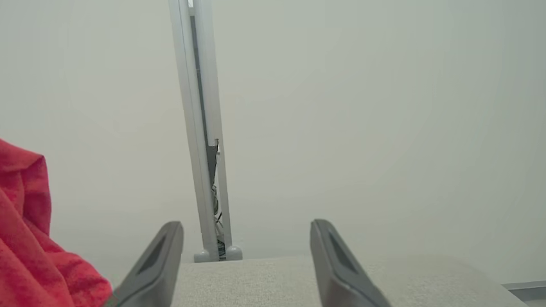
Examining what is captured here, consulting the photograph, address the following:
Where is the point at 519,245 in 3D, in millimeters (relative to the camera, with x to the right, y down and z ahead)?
(588, 220, 776)

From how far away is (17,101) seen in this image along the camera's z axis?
1.983ft

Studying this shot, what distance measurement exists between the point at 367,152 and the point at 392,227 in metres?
0.191

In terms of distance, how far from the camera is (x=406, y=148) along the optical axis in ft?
2.336

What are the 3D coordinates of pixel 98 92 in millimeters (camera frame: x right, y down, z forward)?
(-349, -122, 627)

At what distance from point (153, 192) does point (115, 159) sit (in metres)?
0.104

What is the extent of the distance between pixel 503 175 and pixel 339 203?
0.361m

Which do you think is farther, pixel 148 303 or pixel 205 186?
pixel 205 186

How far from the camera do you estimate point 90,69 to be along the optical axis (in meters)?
0.618

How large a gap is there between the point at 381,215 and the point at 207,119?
445 mm

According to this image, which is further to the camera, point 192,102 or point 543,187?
point 543,187

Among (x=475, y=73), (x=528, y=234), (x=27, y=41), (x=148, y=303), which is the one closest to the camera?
(x=148, y=303)

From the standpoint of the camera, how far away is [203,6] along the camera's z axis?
0.636 metres

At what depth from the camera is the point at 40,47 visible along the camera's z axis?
0.598 meters

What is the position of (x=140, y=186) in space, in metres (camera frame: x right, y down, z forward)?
(-0.291, 0.071, 0.669)

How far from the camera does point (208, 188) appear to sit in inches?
27.51

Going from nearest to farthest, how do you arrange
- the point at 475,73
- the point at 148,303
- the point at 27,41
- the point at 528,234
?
1. the point at 148,303
2. the point at 27,41
3. the point at 475,73
4. the point at 528,234

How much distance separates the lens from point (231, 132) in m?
0.681

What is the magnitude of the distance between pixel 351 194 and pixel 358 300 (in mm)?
673

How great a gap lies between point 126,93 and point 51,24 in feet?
0.587

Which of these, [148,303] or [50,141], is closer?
[148,303]

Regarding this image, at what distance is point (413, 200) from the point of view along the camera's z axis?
28.97 inches

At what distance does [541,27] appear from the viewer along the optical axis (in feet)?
2.238
